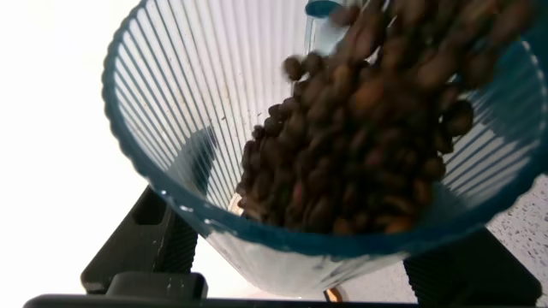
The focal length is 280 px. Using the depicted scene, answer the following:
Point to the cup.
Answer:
(214, 102)

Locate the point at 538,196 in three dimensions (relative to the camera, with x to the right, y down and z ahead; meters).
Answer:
(0.177, 0.029, 0.180)

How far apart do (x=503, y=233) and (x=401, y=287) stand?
258 mm

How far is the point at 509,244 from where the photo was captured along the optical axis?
20.8cm

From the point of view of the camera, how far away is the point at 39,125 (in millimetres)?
388

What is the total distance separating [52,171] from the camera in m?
0.426

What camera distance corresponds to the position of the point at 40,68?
35.4 cm

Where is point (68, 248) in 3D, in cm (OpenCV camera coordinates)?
(-37.3, 17.9, 51.1)

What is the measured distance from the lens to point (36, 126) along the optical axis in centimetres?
38.8

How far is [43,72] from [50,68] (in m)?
0.011

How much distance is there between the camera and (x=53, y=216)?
1.529ft

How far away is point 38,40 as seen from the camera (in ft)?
1.113

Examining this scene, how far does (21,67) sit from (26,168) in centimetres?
15.6

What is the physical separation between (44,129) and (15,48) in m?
0.111

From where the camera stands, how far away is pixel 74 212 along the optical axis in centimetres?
47.3
